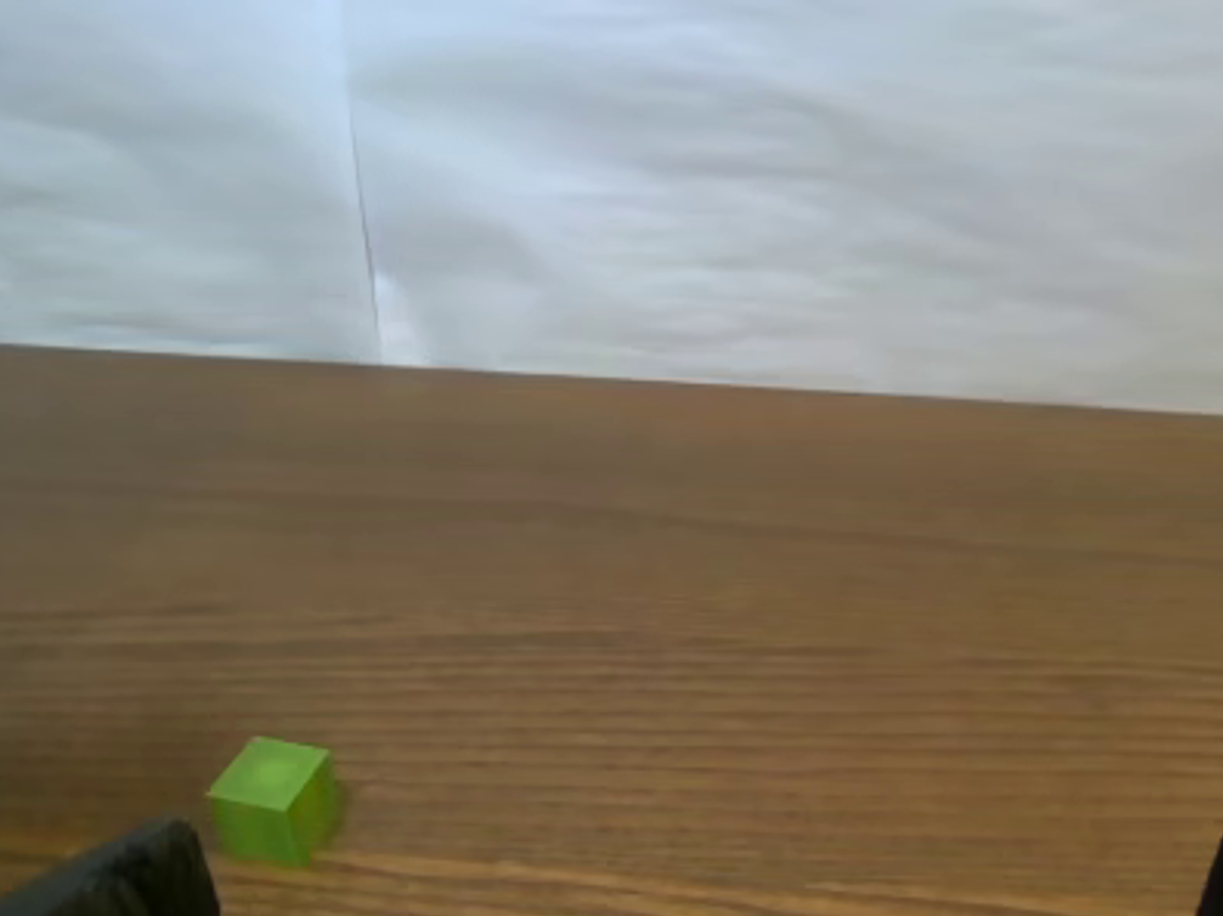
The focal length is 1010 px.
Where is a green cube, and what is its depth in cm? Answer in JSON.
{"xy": [277, 793], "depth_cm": 29.9}
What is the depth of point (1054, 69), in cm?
52.4
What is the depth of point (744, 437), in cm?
57.3
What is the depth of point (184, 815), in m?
0.323
